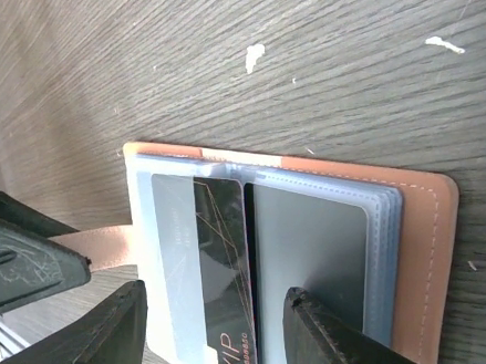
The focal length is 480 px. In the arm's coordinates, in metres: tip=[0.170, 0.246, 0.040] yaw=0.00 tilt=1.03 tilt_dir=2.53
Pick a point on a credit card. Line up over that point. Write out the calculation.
Credit card: at (227, 284)
Spot straight below the gripper: (260, 282)
Gap right in the picture: about -0.015 m
Gap up in the picture: about -0.006 m
Picture right, in the arm's axes = (cos(yaw), sin(yaw)) = (cos(0.00), sin(0.00)) = (1.000, 0.000)
Picture up, in the arm's axes = (-sin(yaw), cos(yaw)) = (0.000, 1.000)
Move = gap right * picture right + gap up * picture up = -0.015 * (1.000, 0.000) + (-0.006) * (0.000, 1.000) = (-0.015, -0.006) m
Goal = tip + move = (0.170, 0.246) + (-0.015, -0.006) = (0.155, 0.240) m
Distance to move = sqrt((-0.015)^2 + (-0.006)^2) = 0.016 m
Lined up already (within 0.02 m)? 0.016 < 0.02, so yes
